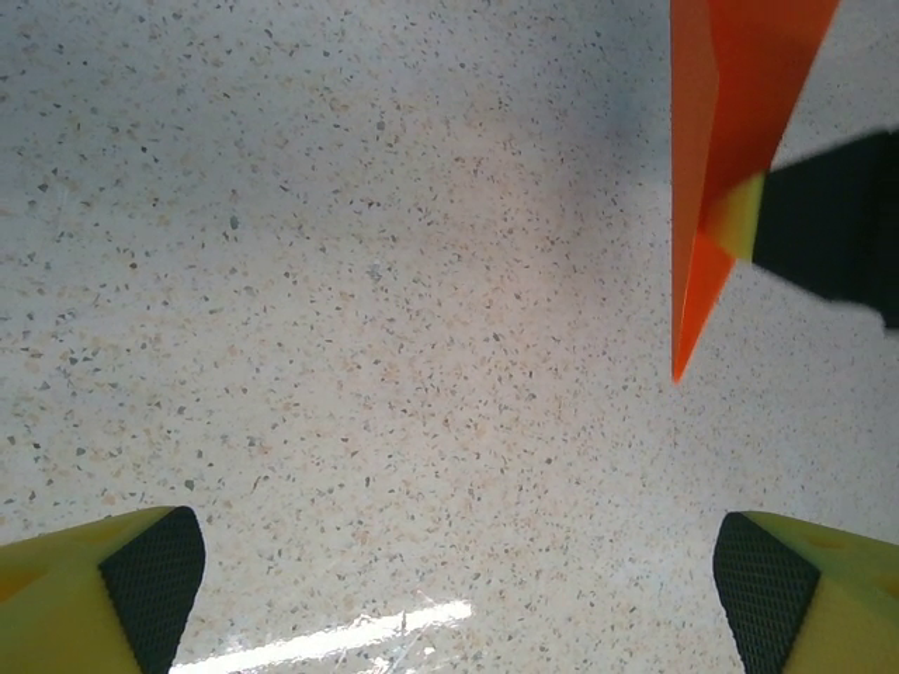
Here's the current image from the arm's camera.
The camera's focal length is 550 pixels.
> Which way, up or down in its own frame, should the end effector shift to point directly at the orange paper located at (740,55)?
Up
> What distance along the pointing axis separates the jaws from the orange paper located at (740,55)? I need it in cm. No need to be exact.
Roughly 19 cm
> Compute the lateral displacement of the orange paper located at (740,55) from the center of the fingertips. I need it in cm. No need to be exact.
Right by 12 cm
